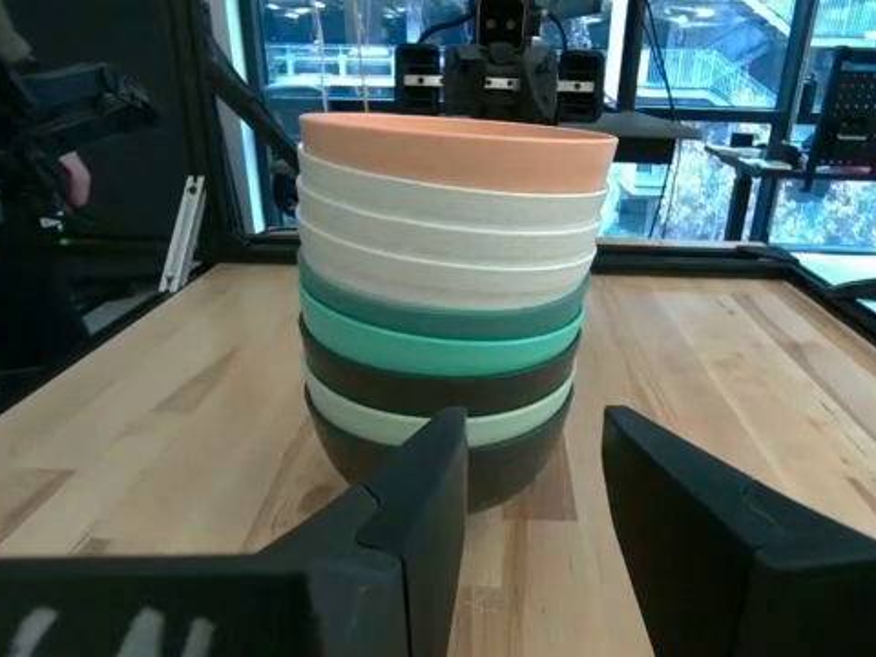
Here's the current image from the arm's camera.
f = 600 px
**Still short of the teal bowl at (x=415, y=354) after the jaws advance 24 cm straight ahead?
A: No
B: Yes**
A: No

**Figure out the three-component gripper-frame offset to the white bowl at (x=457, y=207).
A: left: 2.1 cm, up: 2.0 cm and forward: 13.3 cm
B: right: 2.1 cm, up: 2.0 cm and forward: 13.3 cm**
A: left: 2.1 cm, up: 2.0 cm and forward: 13.3 cm

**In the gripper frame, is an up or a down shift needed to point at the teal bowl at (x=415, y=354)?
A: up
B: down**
B: down

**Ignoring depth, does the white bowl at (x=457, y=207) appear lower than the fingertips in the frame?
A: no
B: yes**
A: no

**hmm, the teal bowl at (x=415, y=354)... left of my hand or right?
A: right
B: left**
B: left

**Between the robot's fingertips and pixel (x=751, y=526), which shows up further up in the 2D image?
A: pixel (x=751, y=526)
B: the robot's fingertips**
B: the robot's fingertips

